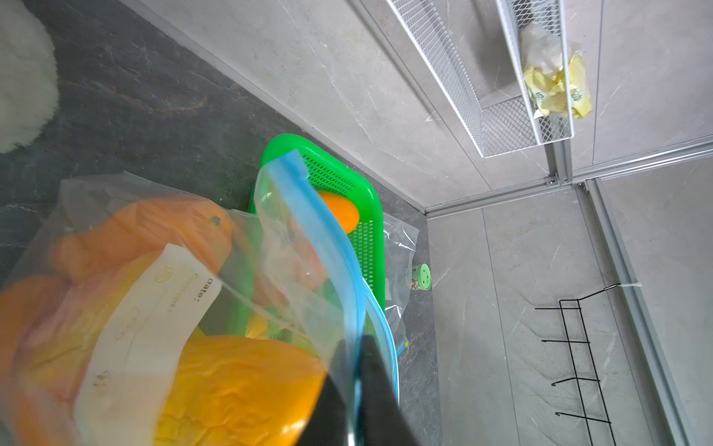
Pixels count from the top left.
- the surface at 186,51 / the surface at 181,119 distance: 11 cm
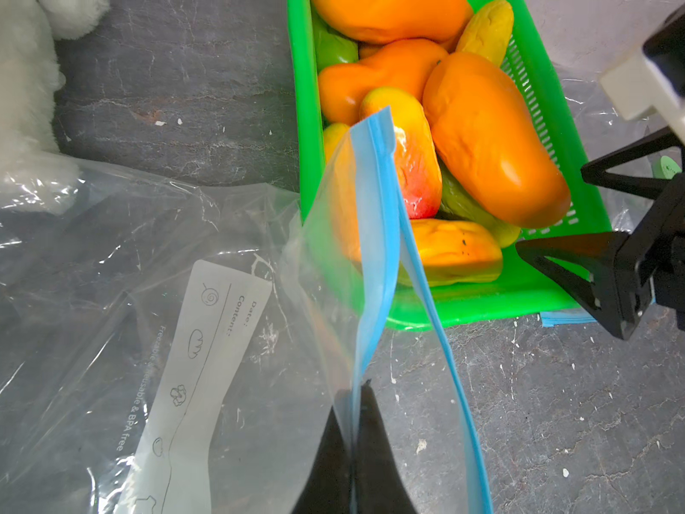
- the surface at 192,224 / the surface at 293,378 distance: 13 cm
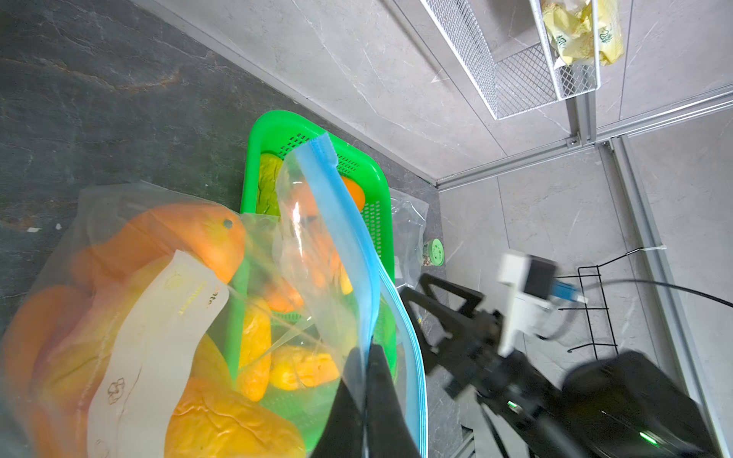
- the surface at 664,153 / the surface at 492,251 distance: 44 cm
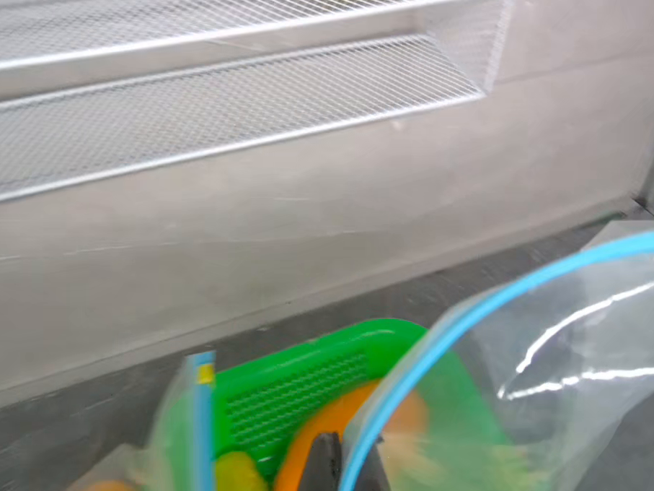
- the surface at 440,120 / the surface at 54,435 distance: 50 cm
